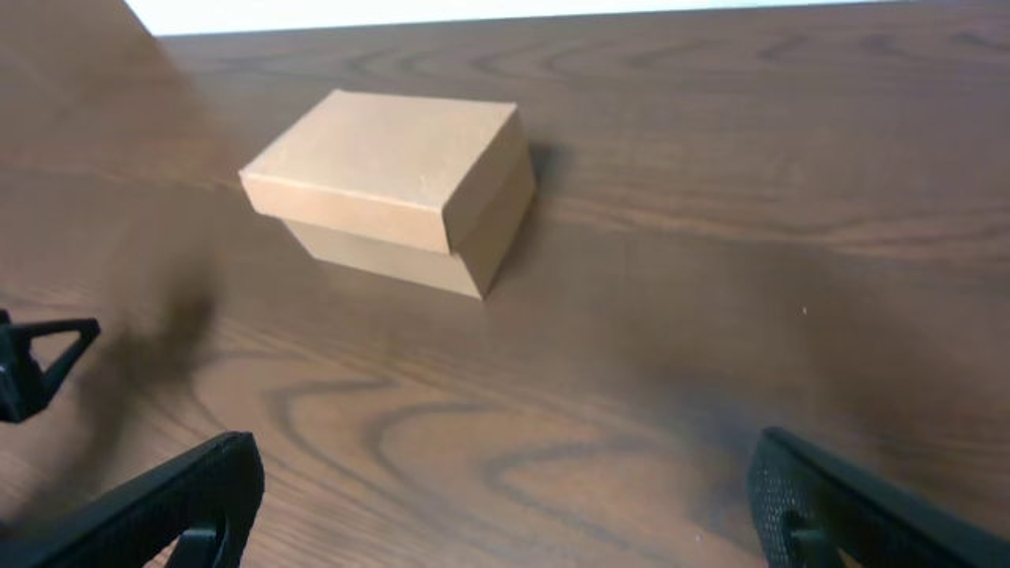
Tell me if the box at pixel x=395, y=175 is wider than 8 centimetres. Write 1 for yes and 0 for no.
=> 1
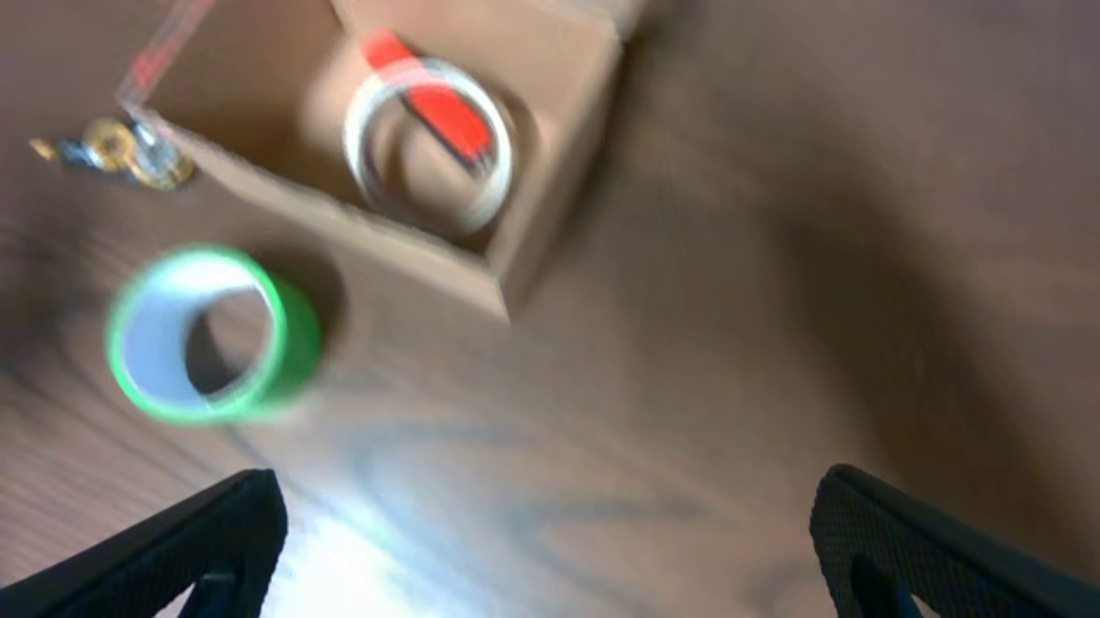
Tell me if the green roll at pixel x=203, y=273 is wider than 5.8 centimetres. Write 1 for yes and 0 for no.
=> 1
